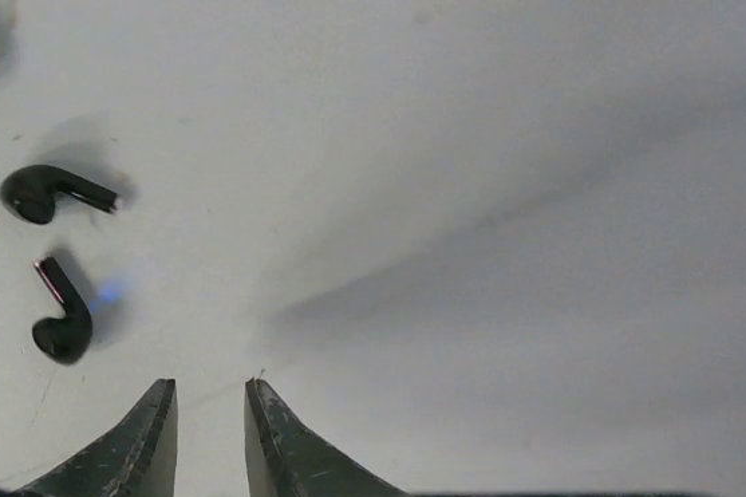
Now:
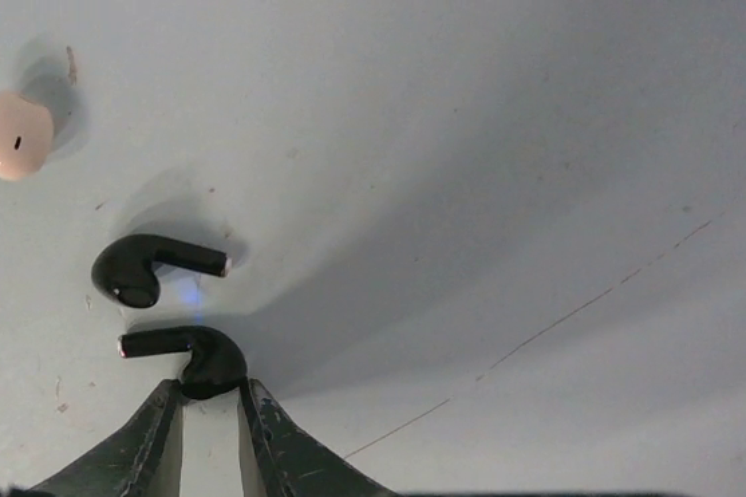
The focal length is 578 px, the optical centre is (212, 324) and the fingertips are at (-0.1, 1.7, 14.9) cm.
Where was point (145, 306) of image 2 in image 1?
[41, 222]
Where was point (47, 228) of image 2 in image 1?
out of view
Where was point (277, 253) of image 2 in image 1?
[162, 204]
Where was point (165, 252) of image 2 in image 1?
[66, 183]
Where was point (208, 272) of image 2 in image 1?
[100, 208]
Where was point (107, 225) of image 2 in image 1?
[21, 154]
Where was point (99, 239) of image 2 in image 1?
[12, 164]
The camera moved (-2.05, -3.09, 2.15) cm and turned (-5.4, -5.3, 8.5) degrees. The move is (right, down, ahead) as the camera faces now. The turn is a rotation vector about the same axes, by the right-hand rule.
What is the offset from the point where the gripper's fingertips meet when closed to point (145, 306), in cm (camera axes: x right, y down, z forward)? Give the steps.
In image 1: (41, 222)
Lens distortion: small
Corrected for the turn = (41, 222) rotated by (5.4, 5.3, -8.5) degrees = (78, 191)
Parallax in y = 191 - 306 = -115 px
Pixels from centre = 191 - 324 = -133 px
Depth = (focal length * move down - pixels from centre * move ahead) / parallax = (578 * (-3.09) - (-133) * 2.15) / (-115) = (-1786.02 - (-285.95)) / (-115) = -1500.07 / (-115) = 13.0 cm
Right of the camera = (x - centre x) * depth / focal length = (145 - 212) * 13.0 / 578 = -1.5 cm
Down from the camera = (y - centre y) * depth / focal length = (306 - 324) * 13.0 / 578 = -0.4 cm
Offset = (right, down, depth) - fingertips = (-1.5, -0.4, 13.0) - (-0.1, 1.7, 14.9) = (-1.4, -2.1, -1.9) cm
Between the fingers? no
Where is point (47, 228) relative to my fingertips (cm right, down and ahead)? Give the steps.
In image 1: out of view, so can't triangulate
Estimated depth ~ 13.6 cm
Right of the camera = (x - centre x) * depth / focal length = (47 - 212) * 13.6 / 578 = -3.9 cm
Down from the camera = (y - centre y) * depth / focal length = (228 - 324) * 13.6 / 578 = -2.3 cm
Offset = (right, down, depth) - fingertips = (-3.9, -2.3, 13.6) - (-0.1, 1.7, 14.9) = (-3.8, -4.0, -1.3) cm
Between the fingers? no
